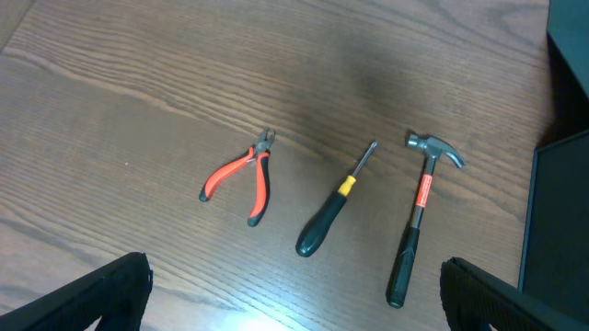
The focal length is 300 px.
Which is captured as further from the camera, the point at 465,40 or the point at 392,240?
the point at 465,40

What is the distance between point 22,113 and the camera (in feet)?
1.224

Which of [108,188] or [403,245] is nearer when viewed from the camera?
[403,245]

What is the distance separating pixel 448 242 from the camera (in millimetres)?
317

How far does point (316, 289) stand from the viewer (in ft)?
1.021

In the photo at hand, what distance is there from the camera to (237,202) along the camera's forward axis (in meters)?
0.336

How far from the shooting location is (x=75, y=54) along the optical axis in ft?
1.282

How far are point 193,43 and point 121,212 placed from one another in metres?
0.228

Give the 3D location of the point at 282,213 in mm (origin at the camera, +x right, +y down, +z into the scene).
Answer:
(-16, 53, 331)

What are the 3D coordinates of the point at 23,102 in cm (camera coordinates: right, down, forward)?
(-34.7, -8.1, 37.7)

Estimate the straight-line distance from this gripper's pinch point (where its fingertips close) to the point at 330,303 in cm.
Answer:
24.1

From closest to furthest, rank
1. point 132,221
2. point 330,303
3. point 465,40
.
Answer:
point 330,303
point 132,221
point 465,40

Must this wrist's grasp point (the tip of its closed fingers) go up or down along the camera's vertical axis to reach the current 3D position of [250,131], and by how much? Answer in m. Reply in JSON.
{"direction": "up", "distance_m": 0.075}

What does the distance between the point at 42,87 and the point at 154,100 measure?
151mm

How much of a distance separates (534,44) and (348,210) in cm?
31.2

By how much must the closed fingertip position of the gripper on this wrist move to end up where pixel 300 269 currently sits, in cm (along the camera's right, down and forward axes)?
(0.5, 7.7, 22.1)

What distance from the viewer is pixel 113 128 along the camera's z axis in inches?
14.31

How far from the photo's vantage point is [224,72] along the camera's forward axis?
1.231 feet

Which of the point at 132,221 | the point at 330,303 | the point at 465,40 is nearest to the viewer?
the point at 330,303

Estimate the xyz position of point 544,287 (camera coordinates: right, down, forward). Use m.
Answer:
(0.230, 0.113, 0.274)

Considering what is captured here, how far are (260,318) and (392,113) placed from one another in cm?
27.0

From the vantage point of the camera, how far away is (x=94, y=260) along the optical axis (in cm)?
32.7

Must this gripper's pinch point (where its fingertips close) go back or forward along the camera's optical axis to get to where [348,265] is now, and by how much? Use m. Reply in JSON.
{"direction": "forward", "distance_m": 0.220}

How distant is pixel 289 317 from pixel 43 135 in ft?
1.200

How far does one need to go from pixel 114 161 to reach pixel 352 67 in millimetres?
310

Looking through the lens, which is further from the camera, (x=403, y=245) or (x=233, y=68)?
(x=233, y=68)

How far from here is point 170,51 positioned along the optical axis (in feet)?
1.266
